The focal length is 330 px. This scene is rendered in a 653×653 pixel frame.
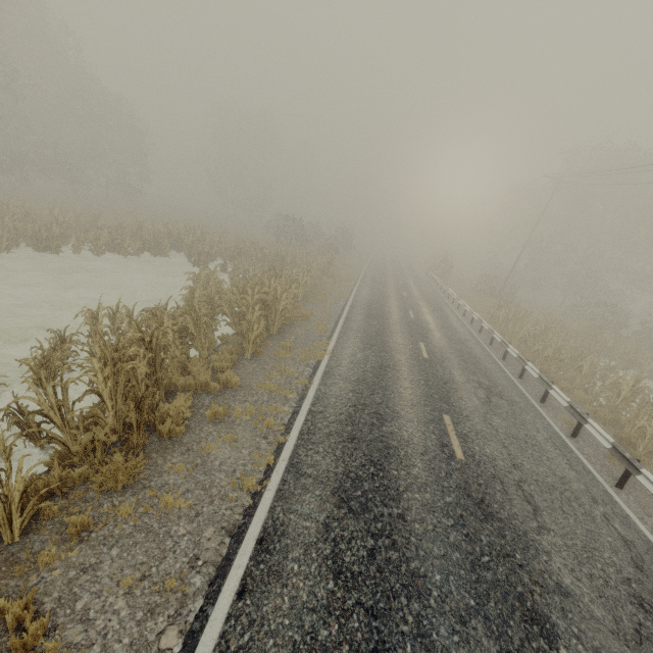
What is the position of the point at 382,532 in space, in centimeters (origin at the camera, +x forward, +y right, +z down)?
(504, 86, 318)

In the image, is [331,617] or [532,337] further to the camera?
[532,337]

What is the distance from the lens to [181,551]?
14.4ft

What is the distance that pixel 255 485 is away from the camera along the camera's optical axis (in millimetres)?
5613

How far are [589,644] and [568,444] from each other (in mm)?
6004

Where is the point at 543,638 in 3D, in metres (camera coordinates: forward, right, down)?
(4.09, 2.72, 3.91)

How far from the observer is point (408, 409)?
28.5 feet

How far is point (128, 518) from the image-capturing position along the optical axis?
462cm

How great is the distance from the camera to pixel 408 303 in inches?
850

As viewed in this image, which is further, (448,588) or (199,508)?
(199,508)

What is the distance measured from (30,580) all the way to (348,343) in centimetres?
1002

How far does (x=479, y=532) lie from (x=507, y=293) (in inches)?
1319

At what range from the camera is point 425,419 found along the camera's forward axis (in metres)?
8.37

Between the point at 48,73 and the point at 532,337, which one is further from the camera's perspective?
the point at 48,73

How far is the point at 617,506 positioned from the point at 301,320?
11051 mm

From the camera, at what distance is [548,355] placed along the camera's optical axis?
14.7 meters

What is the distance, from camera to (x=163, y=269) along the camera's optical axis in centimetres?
1967

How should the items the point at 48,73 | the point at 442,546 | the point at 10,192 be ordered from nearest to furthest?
the point at 442,546 → the point at 10,192 → the point at 48,73

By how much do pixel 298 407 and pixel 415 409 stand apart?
3188 millimetres

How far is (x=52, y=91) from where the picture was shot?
29.2 metres

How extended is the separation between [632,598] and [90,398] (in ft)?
36.3

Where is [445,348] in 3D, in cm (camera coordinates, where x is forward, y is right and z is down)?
(1433, 522, 96)

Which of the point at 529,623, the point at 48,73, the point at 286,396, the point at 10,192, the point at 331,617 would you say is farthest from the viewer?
the point at 48,73
